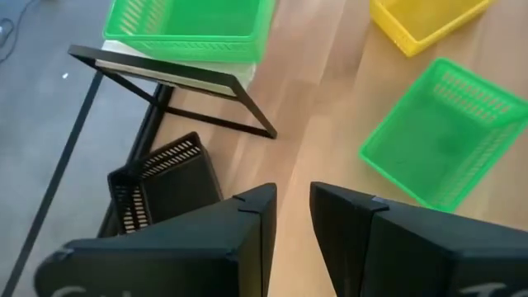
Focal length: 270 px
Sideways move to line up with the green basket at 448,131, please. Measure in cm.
right by 23.5 cm

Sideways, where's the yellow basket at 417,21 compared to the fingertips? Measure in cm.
right by 21.3 cm

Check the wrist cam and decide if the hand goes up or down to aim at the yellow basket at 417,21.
up

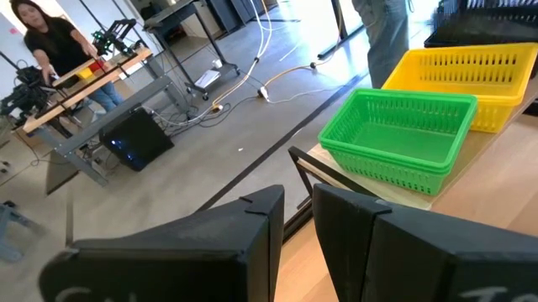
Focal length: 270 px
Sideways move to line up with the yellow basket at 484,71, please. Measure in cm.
right by 29.0 cm

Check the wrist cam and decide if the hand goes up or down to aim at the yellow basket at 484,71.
up

